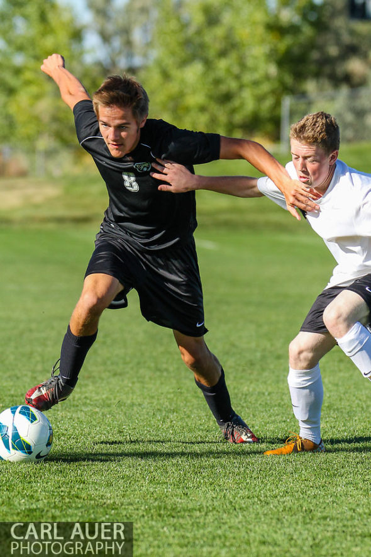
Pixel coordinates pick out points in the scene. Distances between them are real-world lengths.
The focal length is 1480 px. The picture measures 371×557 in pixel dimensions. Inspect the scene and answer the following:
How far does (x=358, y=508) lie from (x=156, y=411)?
14.0ft

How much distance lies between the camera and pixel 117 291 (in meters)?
9.05

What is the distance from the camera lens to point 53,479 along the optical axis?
25.6 feet

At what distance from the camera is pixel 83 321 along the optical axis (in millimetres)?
8937

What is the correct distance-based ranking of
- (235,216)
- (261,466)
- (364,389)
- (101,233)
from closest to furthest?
(261,466), (101,233), (364,389), (235,216)

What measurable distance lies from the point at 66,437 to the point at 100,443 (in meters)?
0.33

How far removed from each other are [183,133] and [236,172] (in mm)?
56524

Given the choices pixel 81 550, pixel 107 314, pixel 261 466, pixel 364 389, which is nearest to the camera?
pixel 81 550

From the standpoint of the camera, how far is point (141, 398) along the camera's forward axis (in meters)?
12.0

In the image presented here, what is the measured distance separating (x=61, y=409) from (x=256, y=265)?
22207mm

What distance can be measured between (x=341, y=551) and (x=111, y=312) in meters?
15.4

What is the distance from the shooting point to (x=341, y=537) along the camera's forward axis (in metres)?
6.33

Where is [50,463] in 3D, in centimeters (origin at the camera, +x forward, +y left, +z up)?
(840, 77, -105)

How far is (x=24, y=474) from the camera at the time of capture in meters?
7.97

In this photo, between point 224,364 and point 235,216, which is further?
point 235,216

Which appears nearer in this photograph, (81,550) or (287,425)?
(81,550)

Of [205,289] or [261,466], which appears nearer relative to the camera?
[261,466]

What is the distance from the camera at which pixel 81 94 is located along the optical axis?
10.3 meters

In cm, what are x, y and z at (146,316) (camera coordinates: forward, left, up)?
(959, 25, -24)

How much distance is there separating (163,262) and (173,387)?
3626 millimetres

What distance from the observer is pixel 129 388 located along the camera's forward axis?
1275 centimetres

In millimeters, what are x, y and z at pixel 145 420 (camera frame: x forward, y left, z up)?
(10656, 288, -1020)

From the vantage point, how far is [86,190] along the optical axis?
69.4 m
